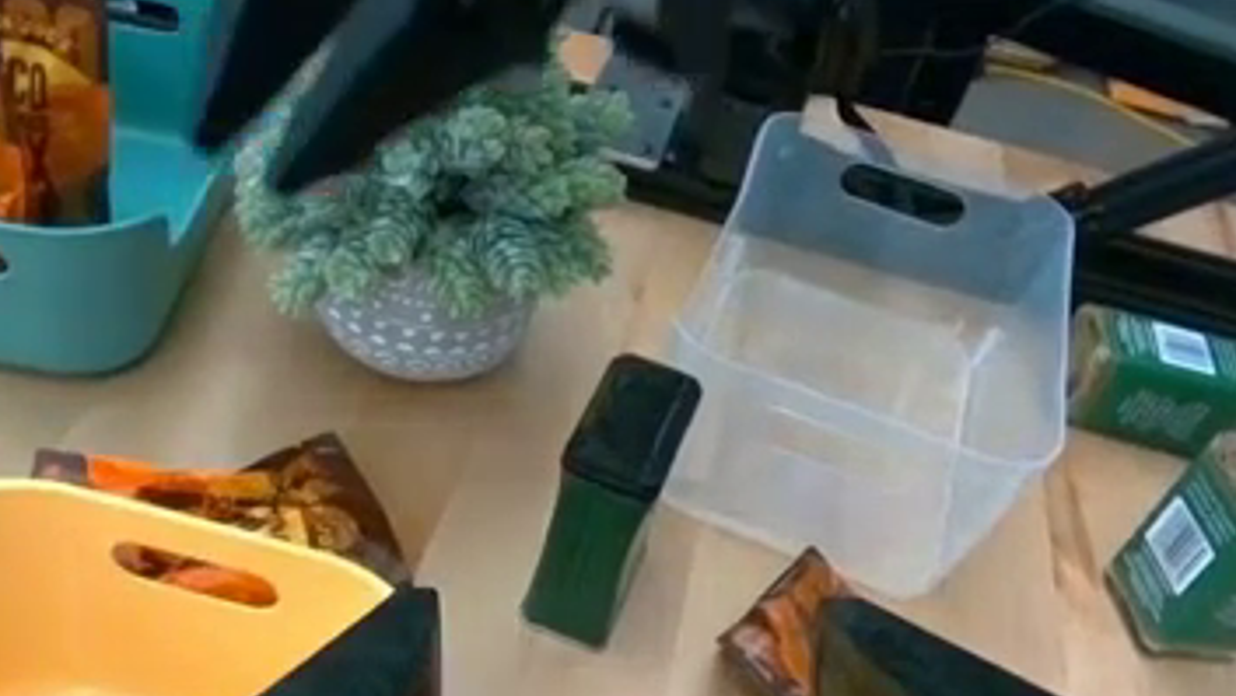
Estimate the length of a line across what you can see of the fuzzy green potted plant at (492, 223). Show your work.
Real size ≈ 12.7 cm
Opposite edges: (279, 268), (618, 197)
Size in pixels = sqrt((618 - 279)^2 + (268 - 197)^2) = 346 px
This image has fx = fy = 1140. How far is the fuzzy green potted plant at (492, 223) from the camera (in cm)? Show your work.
Depth = focal length * real size / size in pixels = 1140 * 12.7 / 346 = 41.8 cm
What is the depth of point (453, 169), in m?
0.39
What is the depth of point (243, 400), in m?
0.44
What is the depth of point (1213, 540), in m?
0.39
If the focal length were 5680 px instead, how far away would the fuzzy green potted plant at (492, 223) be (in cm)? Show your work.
Depth = focal length * real size / size in pixels = 5680 * 12.7 / 346 = 208.5 cm
